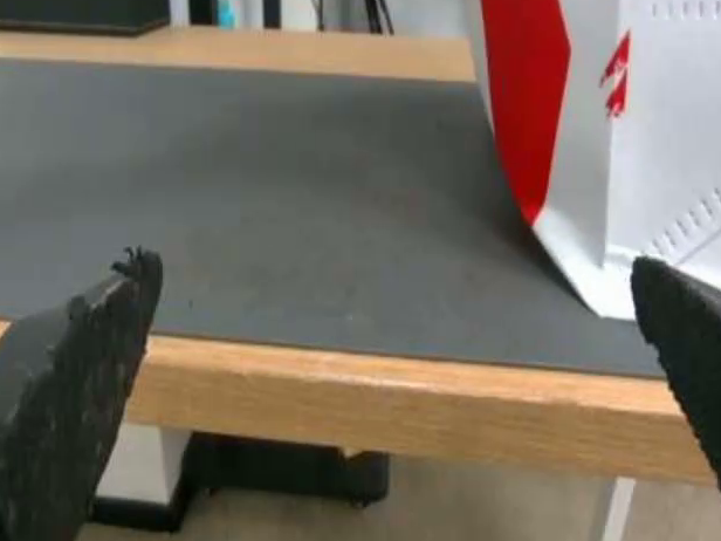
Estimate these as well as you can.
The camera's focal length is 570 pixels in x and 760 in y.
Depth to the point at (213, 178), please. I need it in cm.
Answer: 35.6 cm
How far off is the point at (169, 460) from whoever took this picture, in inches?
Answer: 44.9 in
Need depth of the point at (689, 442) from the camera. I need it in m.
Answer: 0.212 m
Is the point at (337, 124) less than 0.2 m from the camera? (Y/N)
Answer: N
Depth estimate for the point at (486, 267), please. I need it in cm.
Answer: 28.2 cm
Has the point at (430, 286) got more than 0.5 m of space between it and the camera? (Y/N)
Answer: N
